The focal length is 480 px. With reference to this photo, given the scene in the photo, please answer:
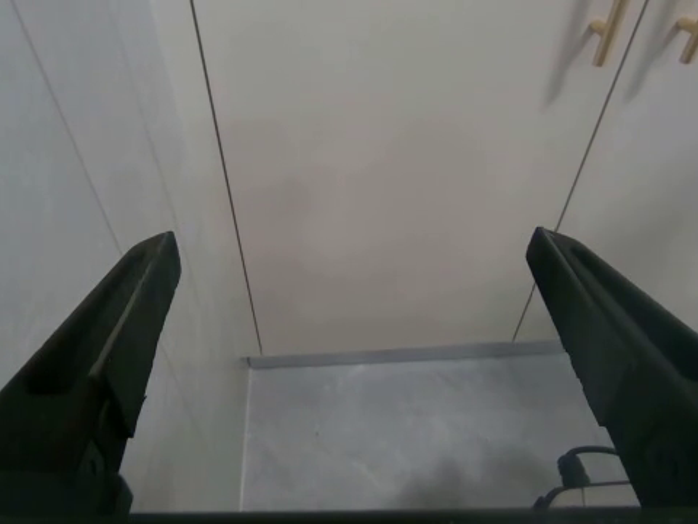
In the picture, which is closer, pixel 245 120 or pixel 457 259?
pixel 245 120

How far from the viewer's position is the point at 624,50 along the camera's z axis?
1.520ft

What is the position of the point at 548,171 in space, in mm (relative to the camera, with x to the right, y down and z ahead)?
(228, -104, 555)

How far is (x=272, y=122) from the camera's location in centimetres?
47.5

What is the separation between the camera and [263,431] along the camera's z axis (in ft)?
2.43

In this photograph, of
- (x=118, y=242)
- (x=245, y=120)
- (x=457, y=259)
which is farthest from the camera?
(x=457, y=259)

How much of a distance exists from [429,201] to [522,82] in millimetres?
160

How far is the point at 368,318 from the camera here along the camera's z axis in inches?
28.05

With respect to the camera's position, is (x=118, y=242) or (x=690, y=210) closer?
(x=118, y=242)

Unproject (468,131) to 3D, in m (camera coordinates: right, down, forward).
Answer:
(0.126, -0.138, 0.508)

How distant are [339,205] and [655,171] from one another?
0.37 meters

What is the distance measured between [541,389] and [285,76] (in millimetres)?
662

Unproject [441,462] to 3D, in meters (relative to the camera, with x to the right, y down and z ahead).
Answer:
(0.141, 0.307, 0.728)

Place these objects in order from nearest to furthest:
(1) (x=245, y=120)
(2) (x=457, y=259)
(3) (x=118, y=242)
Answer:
(3) (x=118, y=242) < (1) (x=245, y=120) < (2) (x=457, y=259)

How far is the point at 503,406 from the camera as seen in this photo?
793 millimetres

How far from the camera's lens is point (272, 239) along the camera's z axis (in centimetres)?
58.0

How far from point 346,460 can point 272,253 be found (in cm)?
35.0

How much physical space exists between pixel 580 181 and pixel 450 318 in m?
0.27

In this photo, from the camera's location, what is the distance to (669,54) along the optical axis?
1.536 feet

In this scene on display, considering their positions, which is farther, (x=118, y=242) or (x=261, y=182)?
(x=261, y=182)

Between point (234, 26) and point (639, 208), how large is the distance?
523mm

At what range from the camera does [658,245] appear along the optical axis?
0.66 meters

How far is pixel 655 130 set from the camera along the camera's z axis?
0.53m
